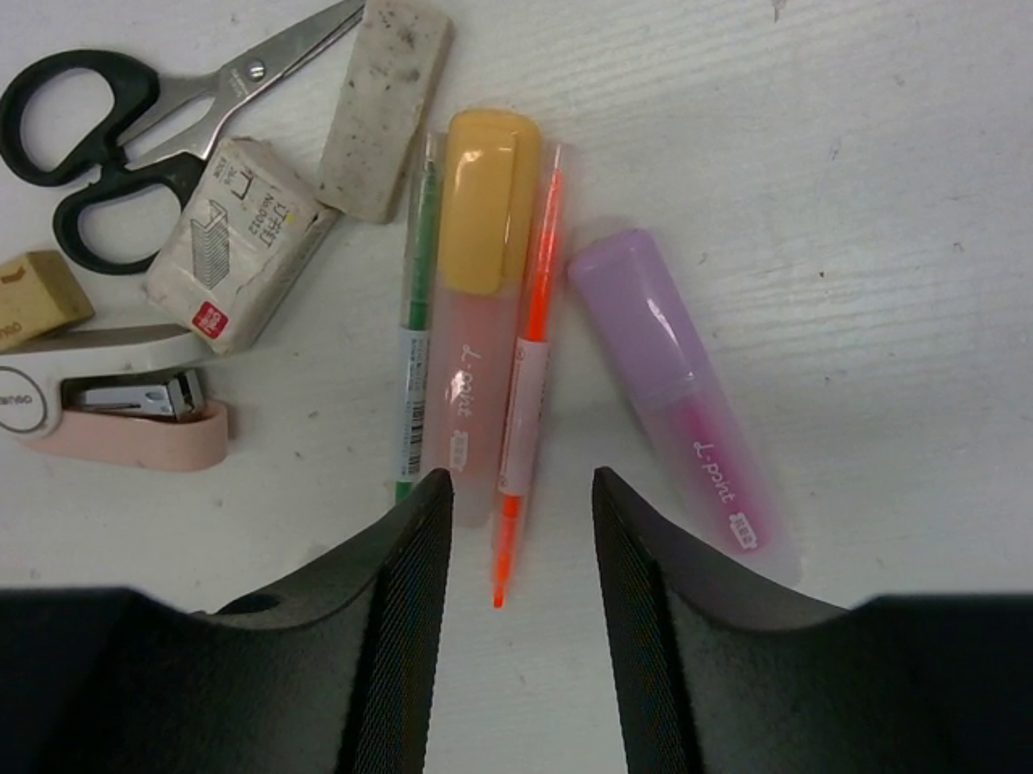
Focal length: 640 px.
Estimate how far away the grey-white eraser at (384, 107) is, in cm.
15.8
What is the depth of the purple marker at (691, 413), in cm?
17.3
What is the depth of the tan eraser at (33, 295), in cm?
17.5
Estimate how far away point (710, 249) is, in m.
0.17
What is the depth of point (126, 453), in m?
0.19
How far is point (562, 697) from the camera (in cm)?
22.5
